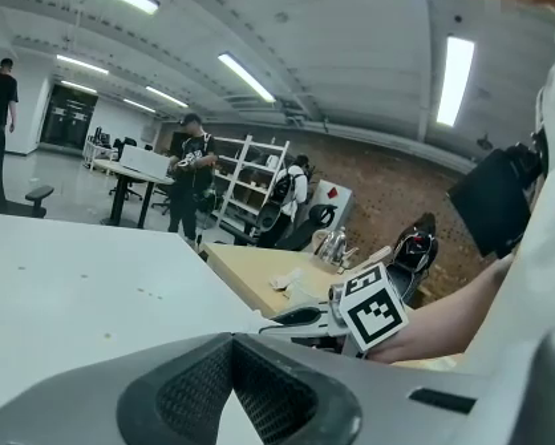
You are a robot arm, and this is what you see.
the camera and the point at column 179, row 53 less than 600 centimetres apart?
yes

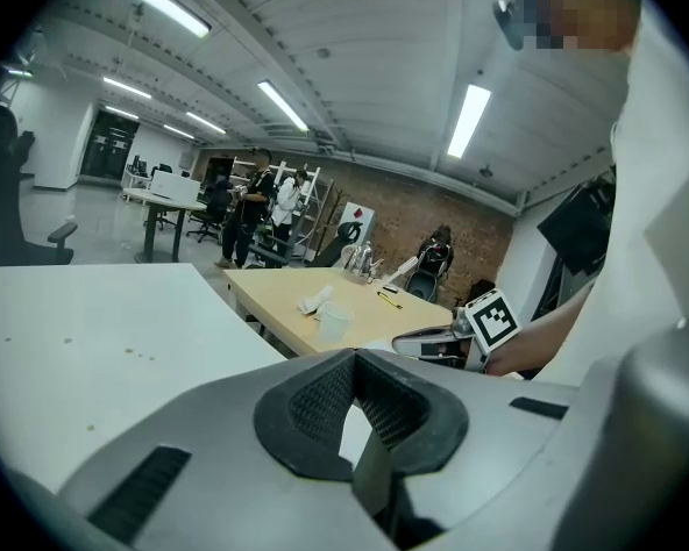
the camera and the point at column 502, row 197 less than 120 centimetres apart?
no

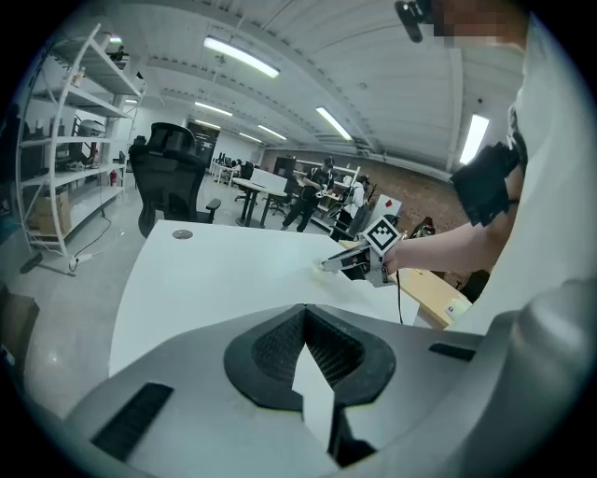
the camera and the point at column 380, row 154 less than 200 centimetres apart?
no

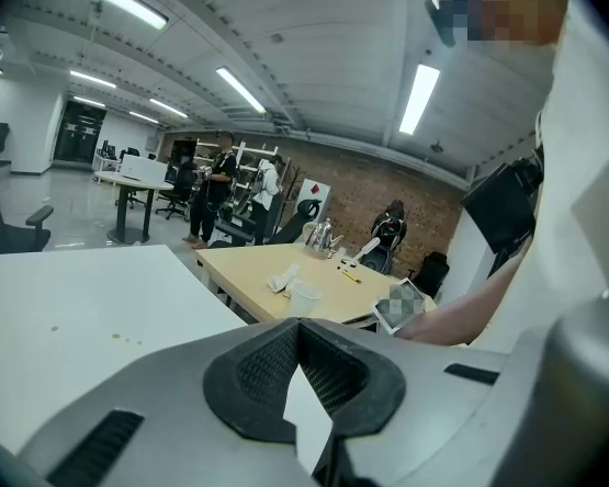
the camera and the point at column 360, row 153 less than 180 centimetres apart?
no

